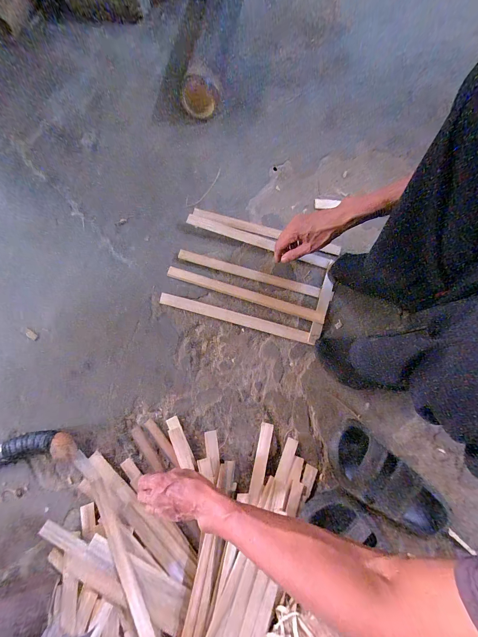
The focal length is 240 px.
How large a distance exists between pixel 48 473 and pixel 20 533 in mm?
105

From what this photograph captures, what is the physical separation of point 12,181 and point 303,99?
0.669 m

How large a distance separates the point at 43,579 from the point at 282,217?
0.804 m

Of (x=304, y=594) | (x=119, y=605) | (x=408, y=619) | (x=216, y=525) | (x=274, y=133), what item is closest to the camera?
(x=408, y=619)

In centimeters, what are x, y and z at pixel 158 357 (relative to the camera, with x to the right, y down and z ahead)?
(-16.8, 8.0, 50.9)

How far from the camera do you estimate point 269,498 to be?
438 mm

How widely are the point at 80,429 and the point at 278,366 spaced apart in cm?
40.5

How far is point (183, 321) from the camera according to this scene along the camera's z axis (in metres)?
0.511

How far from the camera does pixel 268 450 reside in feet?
1.517

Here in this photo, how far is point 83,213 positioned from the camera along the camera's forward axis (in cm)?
56.5

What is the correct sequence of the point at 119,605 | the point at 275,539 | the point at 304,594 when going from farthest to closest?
the point at 119,605
the point at 275,539
the point at 304,594

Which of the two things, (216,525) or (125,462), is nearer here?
(216,525)

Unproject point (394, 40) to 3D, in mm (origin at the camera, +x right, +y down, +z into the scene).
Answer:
(286, -511, 450)

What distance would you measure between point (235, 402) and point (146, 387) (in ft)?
0.596

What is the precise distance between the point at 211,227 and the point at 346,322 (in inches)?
13.64

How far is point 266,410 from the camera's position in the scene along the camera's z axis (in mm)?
482

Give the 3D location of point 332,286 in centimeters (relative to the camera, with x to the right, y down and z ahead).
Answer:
(19.7, -6.7, 51.9)

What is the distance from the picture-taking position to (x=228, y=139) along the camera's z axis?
496 mm

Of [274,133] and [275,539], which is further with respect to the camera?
[274,133]

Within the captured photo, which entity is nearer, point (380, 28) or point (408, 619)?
point (408, 619)

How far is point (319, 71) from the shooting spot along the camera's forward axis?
0.444 m

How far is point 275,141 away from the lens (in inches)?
21.24

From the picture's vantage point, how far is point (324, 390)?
49.4 centimetres
